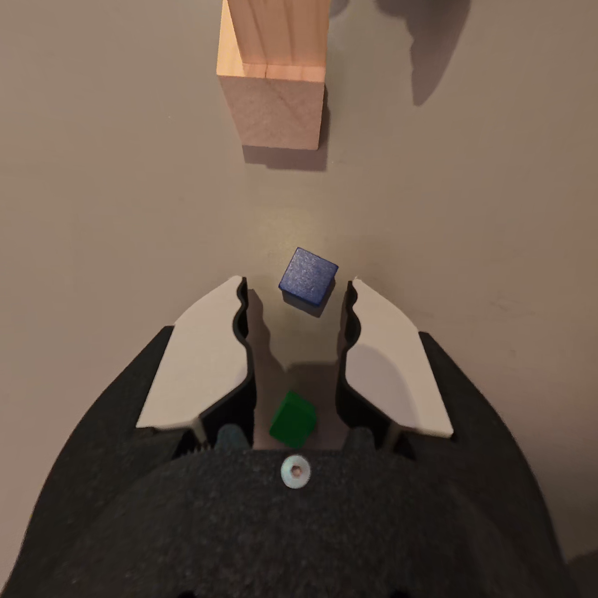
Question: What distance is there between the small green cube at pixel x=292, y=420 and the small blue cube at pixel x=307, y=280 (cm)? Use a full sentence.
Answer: The segment joining the small green cube at pixel x=292, y=420 and the small blue cube at pixel x=307, y=280 has a length of 7.7 centimeters.

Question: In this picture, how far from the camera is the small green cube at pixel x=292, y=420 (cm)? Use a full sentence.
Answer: The small green cube at pixel x=292, y=420 lies at roughly 13.7 centimeters from the camera.

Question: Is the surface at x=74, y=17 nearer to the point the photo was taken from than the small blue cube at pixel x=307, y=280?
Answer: no

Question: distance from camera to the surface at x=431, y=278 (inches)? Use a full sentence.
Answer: From the viewpoint of this photo, the surface at x=431, y=278 is 6.3 inches away.

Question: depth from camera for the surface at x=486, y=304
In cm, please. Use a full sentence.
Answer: Seen from the camera, the surface at x=486, y=304 lies at a depth of 15.9 centimeters.

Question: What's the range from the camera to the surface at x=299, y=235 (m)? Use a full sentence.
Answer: Along the camera's viewing axis, the surface at x=299, y=235 is 0.162 meters out.

